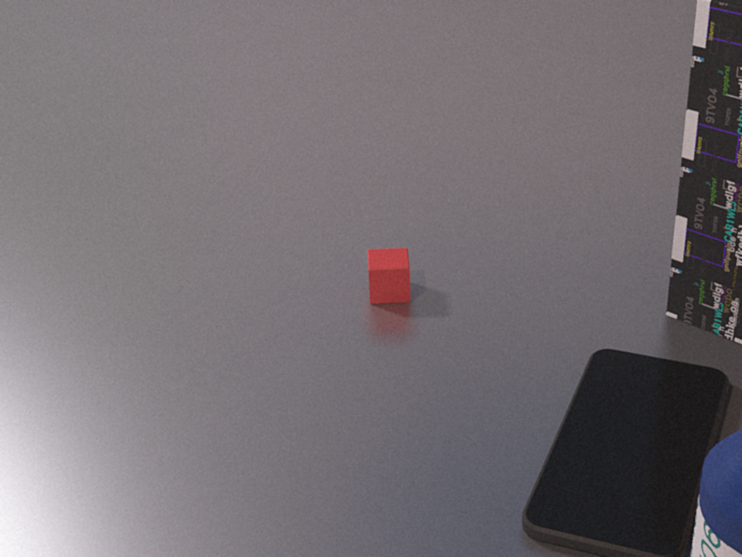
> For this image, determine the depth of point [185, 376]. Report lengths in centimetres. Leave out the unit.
70.5
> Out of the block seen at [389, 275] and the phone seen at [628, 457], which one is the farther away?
block
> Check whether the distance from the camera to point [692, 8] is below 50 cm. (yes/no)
No
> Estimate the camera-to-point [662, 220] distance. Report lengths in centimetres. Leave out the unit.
83.7
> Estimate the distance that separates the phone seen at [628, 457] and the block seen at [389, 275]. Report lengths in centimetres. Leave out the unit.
19.7
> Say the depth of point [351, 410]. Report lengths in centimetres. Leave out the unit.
67.3
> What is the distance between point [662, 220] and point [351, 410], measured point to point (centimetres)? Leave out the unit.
28.3
